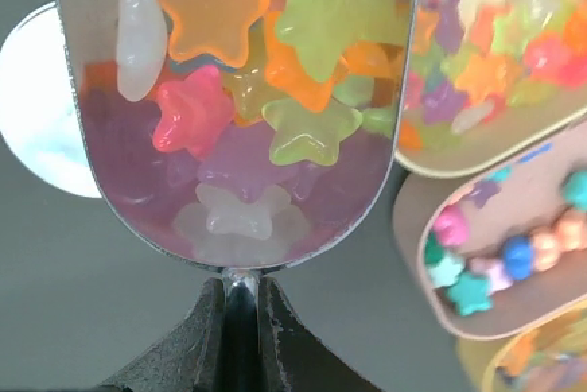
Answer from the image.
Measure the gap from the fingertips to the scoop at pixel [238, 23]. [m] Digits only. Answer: 0.078
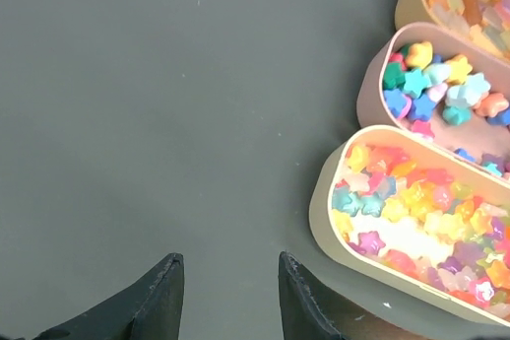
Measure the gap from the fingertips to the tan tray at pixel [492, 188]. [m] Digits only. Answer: 0.256
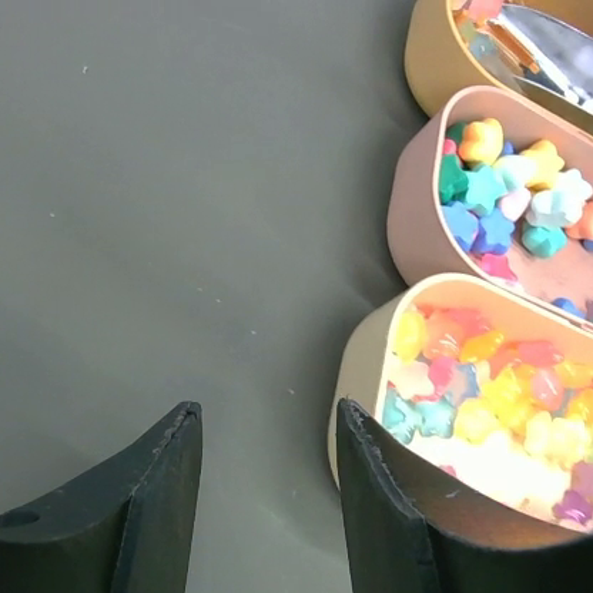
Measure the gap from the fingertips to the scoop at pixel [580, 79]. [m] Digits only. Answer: 0.276
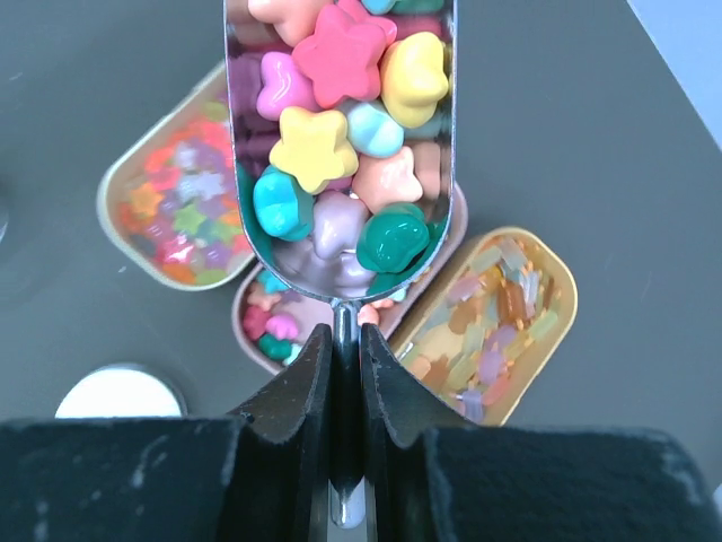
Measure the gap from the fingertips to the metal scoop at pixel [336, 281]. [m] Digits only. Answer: 0.029
